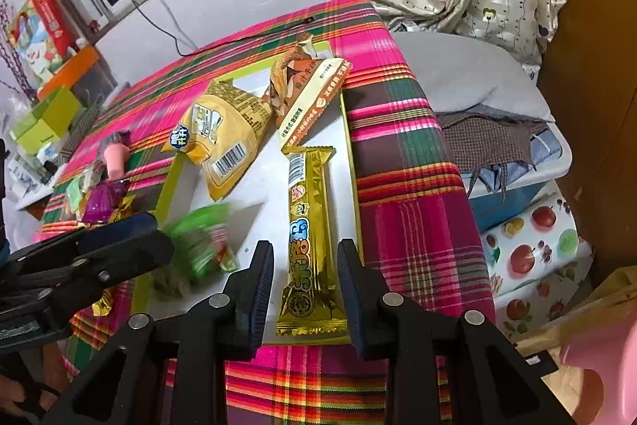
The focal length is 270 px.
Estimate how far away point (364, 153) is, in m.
0.20
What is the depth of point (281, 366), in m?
0.13
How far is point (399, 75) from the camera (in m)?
0.25
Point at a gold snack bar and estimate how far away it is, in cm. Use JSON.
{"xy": [310, 308], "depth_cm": 12.6}
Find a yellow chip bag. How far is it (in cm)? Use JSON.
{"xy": [219, 133], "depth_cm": 20.5}
